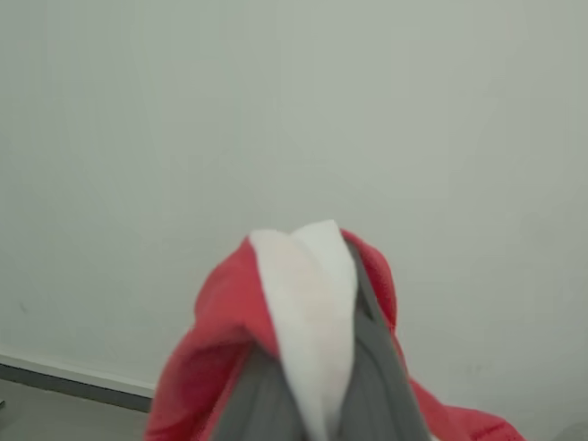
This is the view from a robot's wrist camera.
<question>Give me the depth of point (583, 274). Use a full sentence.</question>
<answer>The camera is separated from point (583, 274) by 53.8 cm.</answer>
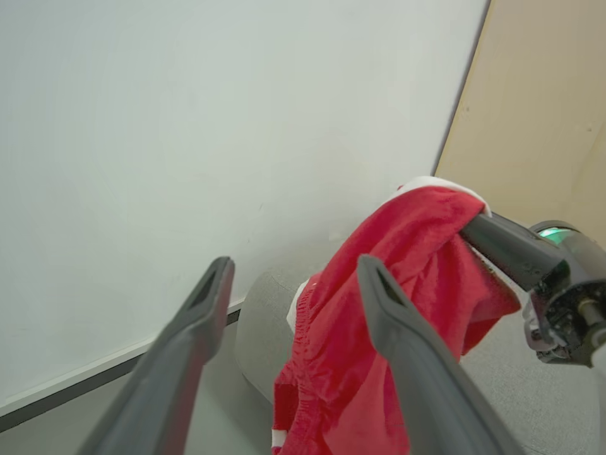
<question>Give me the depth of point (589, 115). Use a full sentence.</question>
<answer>The camera is separated from point (589, 115) by 109.2 cm.</answer>
